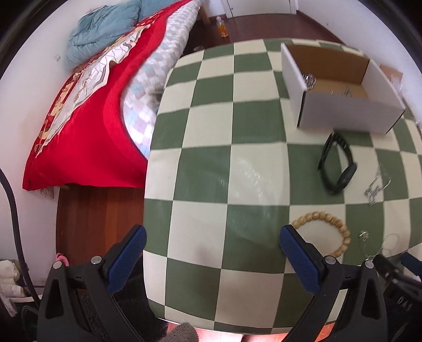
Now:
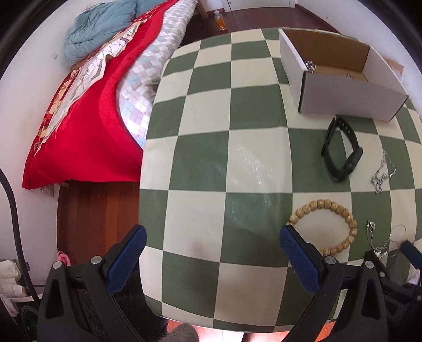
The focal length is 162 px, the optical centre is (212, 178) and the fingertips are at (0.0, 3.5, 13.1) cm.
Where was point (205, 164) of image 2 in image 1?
[207, 176]
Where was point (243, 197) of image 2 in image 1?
[243, 208]
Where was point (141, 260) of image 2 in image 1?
[145, 266]
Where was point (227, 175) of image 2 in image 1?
[229, 188]
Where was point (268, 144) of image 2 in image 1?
[267, 158]
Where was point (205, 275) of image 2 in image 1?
[207, 280]
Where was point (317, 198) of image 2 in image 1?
[312, 210]
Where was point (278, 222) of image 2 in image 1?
[276, 232]
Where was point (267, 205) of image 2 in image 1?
[266, 216]
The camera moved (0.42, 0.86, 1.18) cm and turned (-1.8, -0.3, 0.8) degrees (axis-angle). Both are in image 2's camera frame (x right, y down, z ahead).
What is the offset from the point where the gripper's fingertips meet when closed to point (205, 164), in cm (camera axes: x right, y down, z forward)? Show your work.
In image 1: (207, 176)
Lens distortion: small
With the camera's turn undone = (207, 176) rotated by (1.8, 0.3, -0.8) degrees = (208, 171)
Parallax in y = 171 - 164 = 7 px, too small to triangulate
Estimated depth ≈ 19.1 cm
Right of the camera = (x - centre x) · depth / focal length = (205 - 212) · 19.1 / 162 = -0.8 cm
Down from the camera = (y - centre y) · depth / focal length = (164 - 178) · 19.1 / 162 = -1.7 cm
Offset = (right, down, depth) - fingertips = (-0.8, -1.7, 19.1) - (0.0, 3.5, 13.1) = (-0.8, -5.2, 6.0) cm
Between the fingers? no
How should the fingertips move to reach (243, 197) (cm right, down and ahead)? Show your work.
In image 1: (243, 208)
Lens distortion: small
With the camera's turn undone = (243, 208) rotated by (1.8, 0.3, -0.8) degrees = (244, 202)
Parallax in y = 202 - 197 = 5 px, too small to triangulate
Estimated depth ≈ 16.7 cm
Right of the camera = (x - centre x) · depth / focal length = (243 - 212) · 16.7 / 162 = 3.2 cm
Down from the camera = (y - centre y) · depth / focal length = (197 - 178) · 16.7 / 162 = 2.0 cm
Offset = (right, down, depth) - fingertips = (3.2, 2.0, 16.7) - (0.0, 3.5, 13.1) = (3.2, -1.5, 3.6) cm
Between the fingers? no
